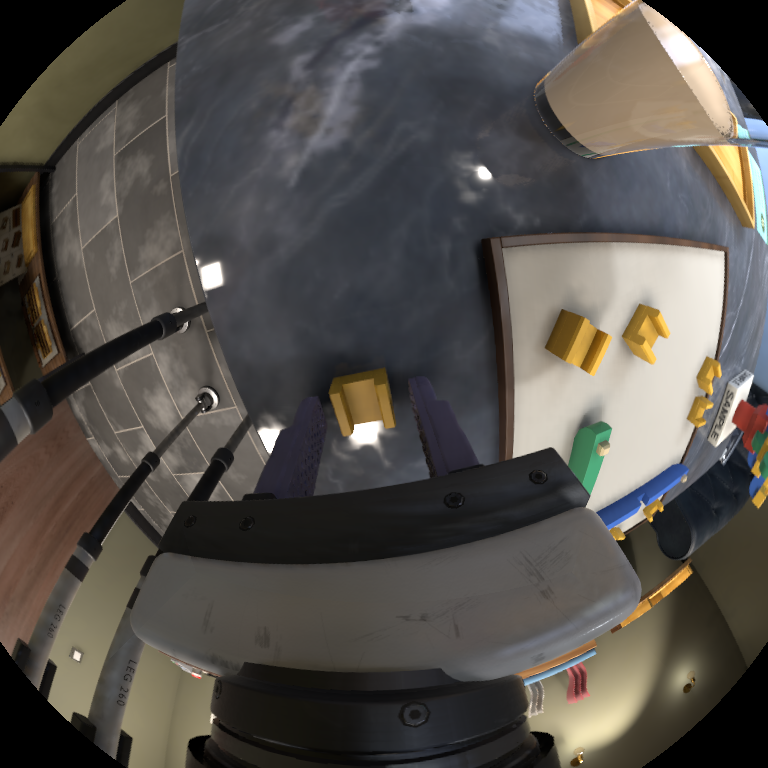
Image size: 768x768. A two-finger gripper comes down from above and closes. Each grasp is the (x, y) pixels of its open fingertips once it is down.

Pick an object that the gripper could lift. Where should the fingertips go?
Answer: [[320, 404], [410, 387]]

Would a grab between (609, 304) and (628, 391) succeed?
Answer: No

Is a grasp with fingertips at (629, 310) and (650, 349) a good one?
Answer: Yes

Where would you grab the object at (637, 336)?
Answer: [[622, 359], [656, 306]]

